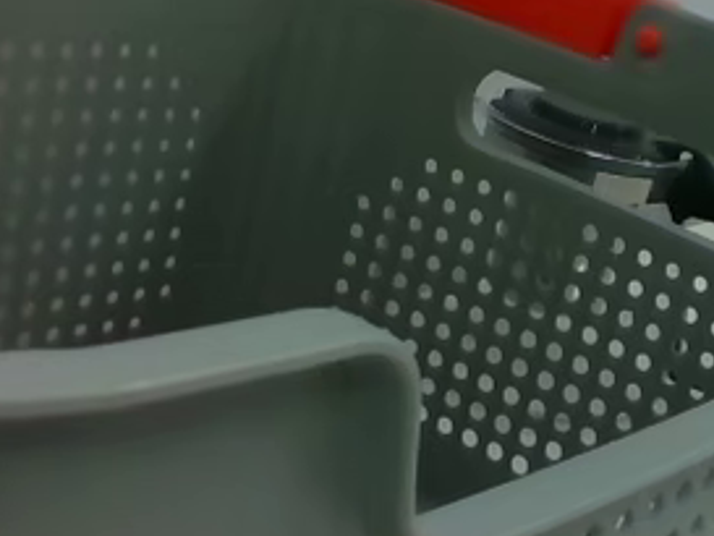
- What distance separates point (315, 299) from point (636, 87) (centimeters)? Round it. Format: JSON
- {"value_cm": 14}
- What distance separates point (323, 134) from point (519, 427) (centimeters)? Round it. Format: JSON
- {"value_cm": 12}
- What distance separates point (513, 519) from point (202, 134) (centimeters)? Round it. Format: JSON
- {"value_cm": 31}
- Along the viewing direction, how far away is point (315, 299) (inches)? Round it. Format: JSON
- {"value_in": 21}
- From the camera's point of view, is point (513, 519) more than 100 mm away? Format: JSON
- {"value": true}
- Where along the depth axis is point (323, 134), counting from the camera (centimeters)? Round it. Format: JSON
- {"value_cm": 52}
